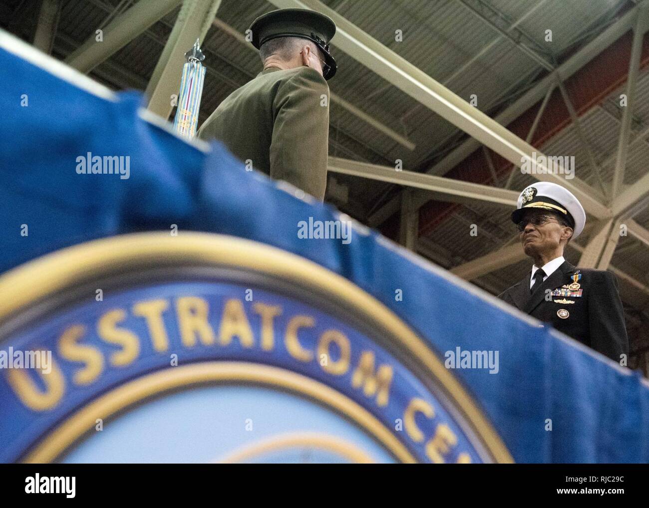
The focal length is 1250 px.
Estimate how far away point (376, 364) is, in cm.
273.4
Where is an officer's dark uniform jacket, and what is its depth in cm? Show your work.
Location: (583, 310)
Edges: (518, 283), (625, 330)
Size in the image = √((625 − 518)² + (330 − 283)²) = 117 px
Actual size ≈ 36.7 cm
Distance from the camera = focal length × actual size / size in the image = 1250 × 36.7 / 117 = 392.1 cm
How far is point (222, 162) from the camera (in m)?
2.610
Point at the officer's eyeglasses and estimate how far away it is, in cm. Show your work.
Location: (536, 221)
Edges: (516, 224), (560, 220)
Size in the image = √((560 − 516)² + (224 − 220)²) = 44 px
Actual size ≈ 15.2 cm
Distance from the camera = focal length × actual size / size in the image = 1250 × 15.2 / 44 = 431.8 cm
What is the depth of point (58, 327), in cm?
240.7
